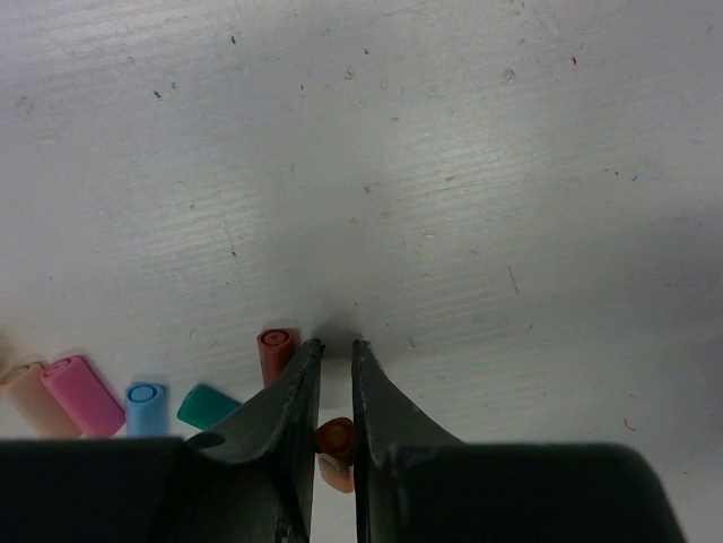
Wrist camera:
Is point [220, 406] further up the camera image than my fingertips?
No.

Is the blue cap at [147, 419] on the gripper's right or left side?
With the gripper as reference, the blue cap at [147, 419] sits to the left.

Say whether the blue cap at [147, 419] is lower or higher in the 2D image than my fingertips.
The blue cap at [147, 419] is lower in the 2D image.

